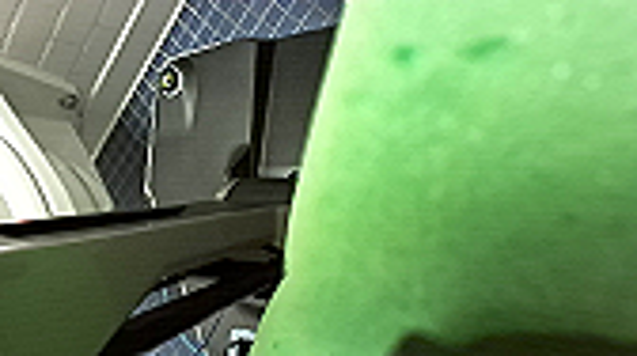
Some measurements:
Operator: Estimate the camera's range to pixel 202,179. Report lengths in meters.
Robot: Around 0.548m
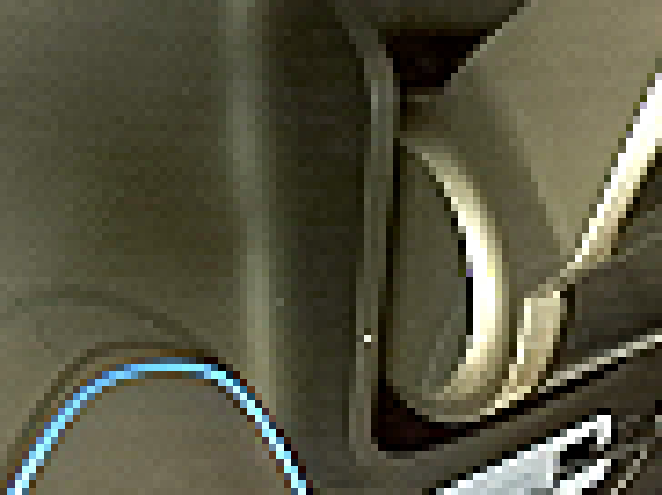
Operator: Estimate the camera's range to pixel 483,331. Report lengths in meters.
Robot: Around 0.210m
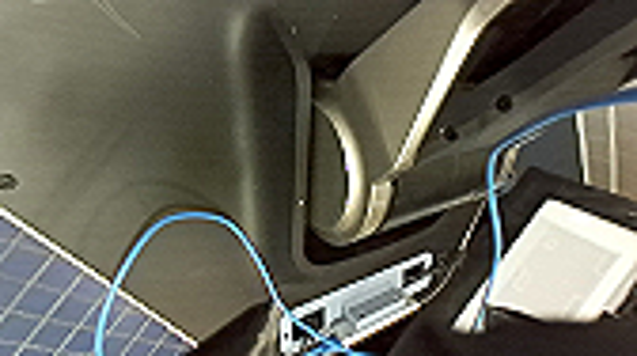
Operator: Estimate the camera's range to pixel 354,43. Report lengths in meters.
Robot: Around 0.323m
